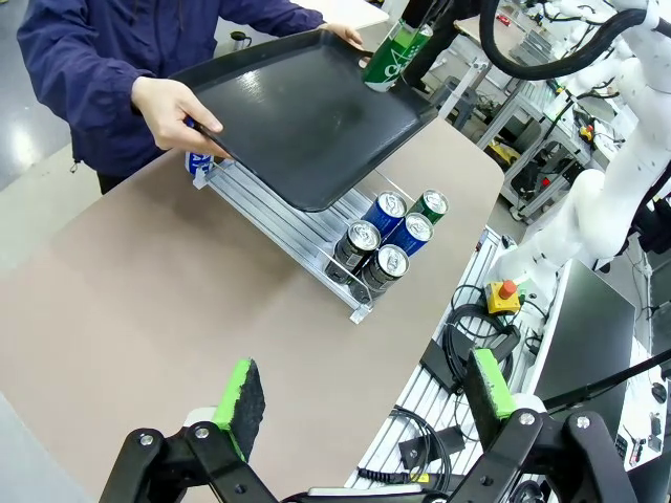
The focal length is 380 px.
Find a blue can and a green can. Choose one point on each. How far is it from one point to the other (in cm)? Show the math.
Blue can: at (413, 233), depth ~ 56.9 cm
Green can: at (432, 204), depth ~ 61.3 cm
Difference across the image ~ 6.6 cm
Depth difference = 61.3 - 56.9 = 4.4 cm
Distance = sqrt(difference across the image**2 + depth difference**2) = sqrt(6.6**2 + 4.4**2) = 7.9 cm
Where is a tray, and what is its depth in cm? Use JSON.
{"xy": [306, 126], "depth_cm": 53.2}
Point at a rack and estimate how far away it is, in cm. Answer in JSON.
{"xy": [308, 236], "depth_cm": 66.3}
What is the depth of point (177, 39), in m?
0.60
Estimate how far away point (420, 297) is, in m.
0.70
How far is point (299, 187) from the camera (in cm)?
46.8
